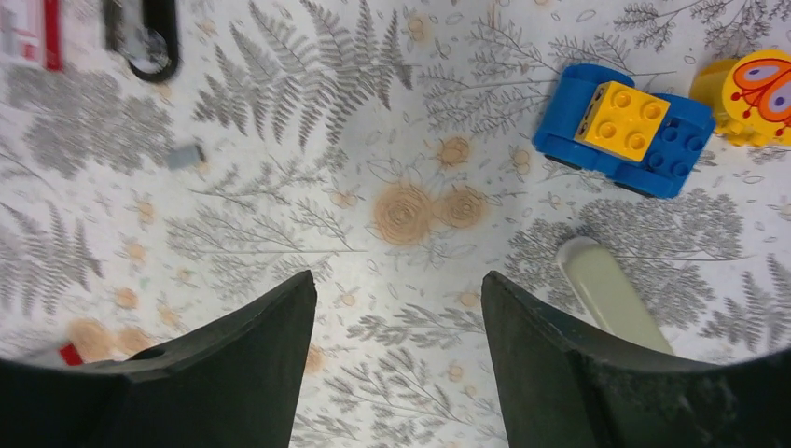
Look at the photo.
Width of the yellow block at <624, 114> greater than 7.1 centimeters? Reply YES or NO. NO
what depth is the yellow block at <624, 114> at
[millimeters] 203 millimeters
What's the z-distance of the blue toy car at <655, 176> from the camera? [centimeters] 23.4 centimeters
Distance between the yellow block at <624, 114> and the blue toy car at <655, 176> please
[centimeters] 5.4 centimeters
